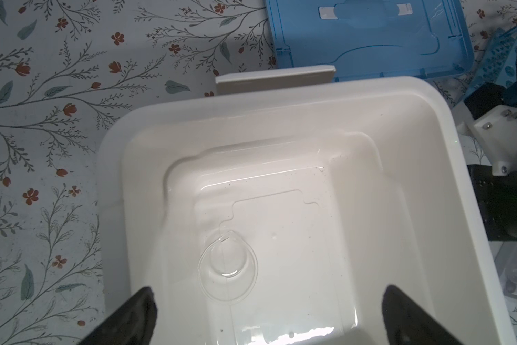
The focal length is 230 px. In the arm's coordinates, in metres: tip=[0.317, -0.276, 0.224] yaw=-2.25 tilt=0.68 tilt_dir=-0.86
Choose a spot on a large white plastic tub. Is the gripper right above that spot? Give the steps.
Large white plastic tub: at (280, 200)
Where the gripper would land: (241, 245)
Error right in the picture ≈ 0.051 m
Error up in the picture ≈ 0.053 m
Picture right, in the arm's axes = (cos(yaw), sin(yaw)) = (cos(-2.25), sin(-2.25)) = (-0.628, -0.778)
Picture up, in the arm's axes = (-sin(yaw), cos(yaw)) = (0.778, -0.628)
Move = error right · picture right + error up · picture up = 0.051 · (-0.628, -0.778) + 0.053 · (0.778, -0.628) = (0.009, -0.073) m
Goal = tip + move = (0.317, -0.276) + (0.009, -0.073) = (0.326, -0.349) m
Length of the move = √(0.009² + (-0.073)²) = 0.074 m
Lined up (within 0.02 m)? 0.074 ≥ 0.02, so no
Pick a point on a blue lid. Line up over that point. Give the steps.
Blue lid: at (367, 17)
Where the gripper would land: (241, 245)
Error right in the picture ≈ 0.195 m
Error up in the picture ≈ 0.330 m
Picture right, in the arm's axes = (cos(yaw), sin(yaw)) = (cos(-2.25), sin(-2.25)) = (-0.628, -0.778)
Picture up, in the arm's axes = (-sin(yaw), cos(yaw)) = (0.778, -0.628)
Move = error right · picture right + error up · picture up = 0.195 · (-0.628, -0.778) + 0.330 · (0.778, -0.628) = (0.134, -0.359) m
Goal = tip + move = (0.317, -0.276) + (0.134, -0.359) = (0.451, -0.635) m
Length of the move = √(0.134² + (-0.359)²) = 0.383 m
Lined up before moving (within 0.02 m)? 0.383 ≥ 0.02, so no
